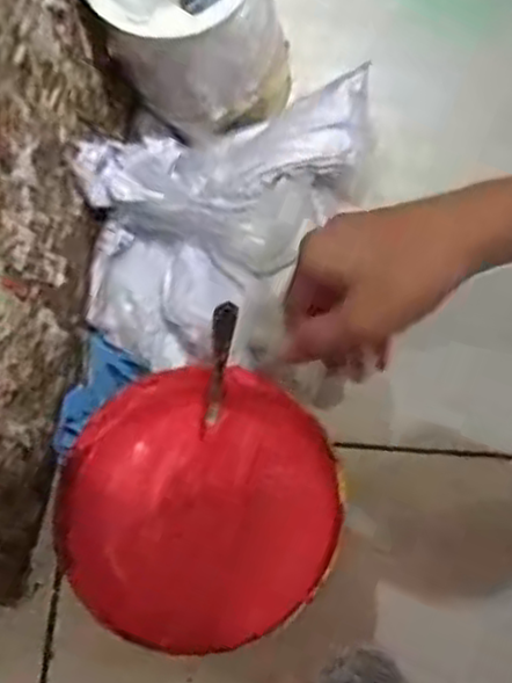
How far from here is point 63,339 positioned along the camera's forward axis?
0.560m

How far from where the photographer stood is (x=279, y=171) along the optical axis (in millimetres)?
556

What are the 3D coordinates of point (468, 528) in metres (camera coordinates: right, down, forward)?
(0.151, 0.133, 0.547)

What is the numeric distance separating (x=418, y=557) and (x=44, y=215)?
1.080ft

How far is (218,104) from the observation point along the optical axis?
0.574m

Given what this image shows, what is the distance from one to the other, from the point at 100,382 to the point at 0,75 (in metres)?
0.220

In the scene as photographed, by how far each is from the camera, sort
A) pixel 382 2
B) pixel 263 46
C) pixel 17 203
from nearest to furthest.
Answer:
1. pixel 17 203
2. pixel 263 46
3. pixel 382 2

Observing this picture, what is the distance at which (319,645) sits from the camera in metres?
0.539

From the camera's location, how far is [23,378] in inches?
20.53

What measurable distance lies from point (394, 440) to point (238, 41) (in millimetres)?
283

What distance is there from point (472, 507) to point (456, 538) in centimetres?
2.5

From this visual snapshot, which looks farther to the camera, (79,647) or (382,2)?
(382,2)

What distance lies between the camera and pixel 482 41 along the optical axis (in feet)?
2.118

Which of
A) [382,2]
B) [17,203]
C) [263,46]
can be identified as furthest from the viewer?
[382,2]

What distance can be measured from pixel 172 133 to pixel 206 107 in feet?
0.211

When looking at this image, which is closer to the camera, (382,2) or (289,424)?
(289,424)

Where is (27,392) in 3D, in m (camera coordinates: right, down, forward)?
(-0.138, 0.034, 0.532)

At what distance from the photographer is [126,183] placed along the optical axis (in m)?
0.572

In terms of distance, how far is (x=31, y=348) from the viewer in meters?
0.525

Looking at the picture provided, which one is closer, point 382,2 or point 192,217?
point 192,217

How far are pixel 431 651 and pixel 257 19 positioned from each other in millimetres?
434

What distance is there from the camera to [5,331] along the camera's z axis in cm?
48.5

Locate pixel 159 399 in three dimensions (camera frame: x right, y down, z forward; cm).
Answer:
(-5.9, 3.9, 53.2)
